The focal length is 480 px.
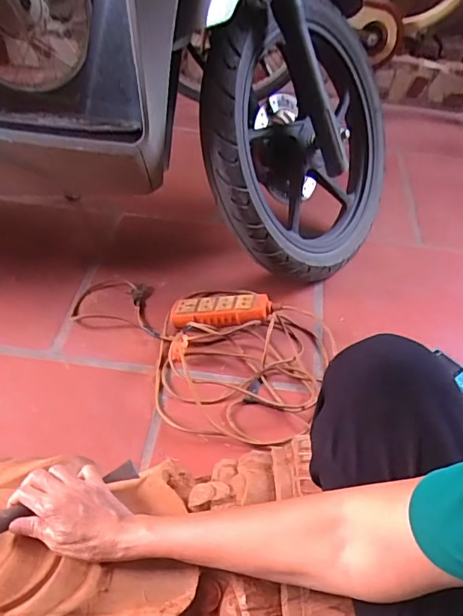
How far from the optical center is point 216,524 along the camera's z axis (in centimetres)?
40.0

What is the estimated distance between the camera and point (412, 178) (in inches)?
60.53

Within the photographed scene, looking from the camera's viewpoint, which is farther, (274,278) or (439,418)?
(274,278)

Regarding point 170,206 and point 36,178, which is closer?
point 36,178

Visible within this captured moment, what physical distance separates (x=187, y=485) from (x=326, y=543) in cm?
24.5

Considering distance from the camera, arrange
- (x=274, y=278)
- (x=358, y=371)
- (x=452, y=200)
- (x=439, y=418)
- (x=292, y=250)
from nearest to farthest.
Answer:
(x=439, y=418), (x=358, y=371), (x=292, y=250), (x=274, y=278), (x=452, y=200)

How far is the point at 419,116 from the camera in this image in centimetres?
195.5

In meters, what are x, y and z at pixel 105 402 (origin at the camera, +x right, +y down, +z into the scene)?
(-0.232, 0.176, 0.851)

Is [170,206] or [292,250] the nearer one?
[292,250]

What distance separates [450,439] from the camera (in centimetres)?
34.9

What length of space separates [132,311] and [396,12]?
1.248 m

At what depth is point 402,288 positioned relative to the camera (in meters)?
1.138

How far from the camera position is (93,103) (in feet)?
2.898

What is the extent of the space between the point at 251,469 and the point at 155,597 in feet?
0.581

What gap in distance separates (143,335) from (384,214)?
26.39 inches

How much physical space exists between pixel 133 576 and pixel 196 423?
0.360m

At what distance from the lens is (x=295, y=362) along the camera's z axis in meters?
0.913

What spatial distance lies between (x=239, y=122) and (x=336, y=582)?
2.474ft

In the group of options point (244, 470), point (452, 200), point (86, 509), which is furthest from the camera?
point (452, 200)

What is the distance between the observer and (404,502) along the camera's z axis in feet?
1.005

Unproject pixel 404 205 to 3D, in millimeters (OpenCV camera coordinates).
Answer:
(457, -258, 1345)

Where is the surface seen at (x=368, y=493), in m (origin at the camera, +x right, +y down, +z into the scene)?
(0.104, 0.141, 0.346)

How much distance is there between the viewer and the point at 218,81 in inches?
33.55
